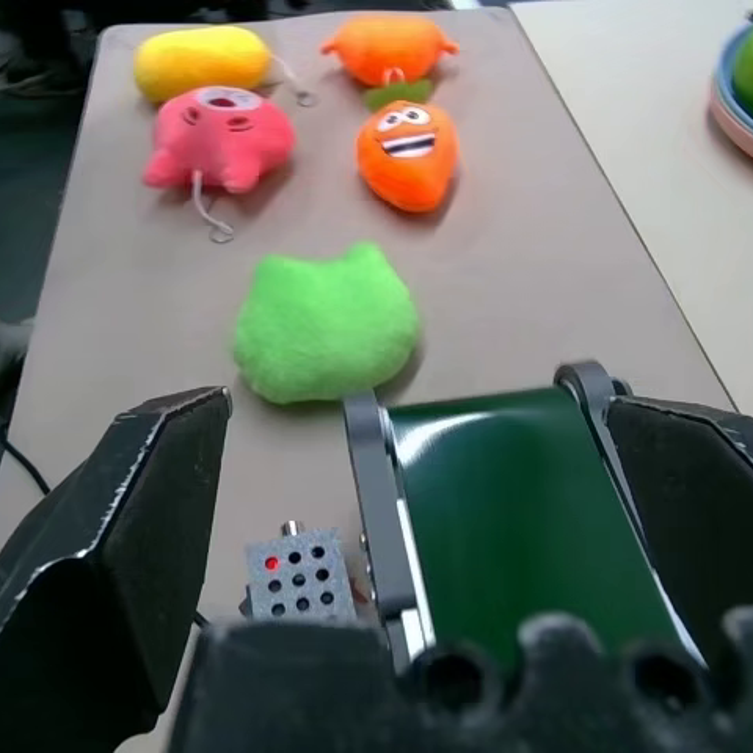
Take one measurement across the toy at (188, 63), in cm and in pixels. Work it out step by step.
Actual size ≈ 10.7 cm
Opposite edges: (133, 73), (269, 49)
Size in pixels = √((269 − 133)² + (73 − 49)²) = 138 px
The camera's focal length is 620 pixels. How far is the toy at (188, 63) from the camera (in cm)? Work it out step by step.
Depth = focal length × actual size ÷ size in pixels = 620 × 10.7 ÷ 138 = 48.1 cm
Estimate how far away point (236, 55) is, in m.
0.474
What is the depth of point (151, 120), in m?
0.483
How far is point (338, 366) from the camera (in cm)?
30.6
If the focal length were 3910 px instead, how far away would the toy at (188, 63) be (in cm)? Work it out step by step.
Depth = focal length × actual size ÷ size in pixels = 3910 × 10.7 ÷ 138 = 303.2 cm
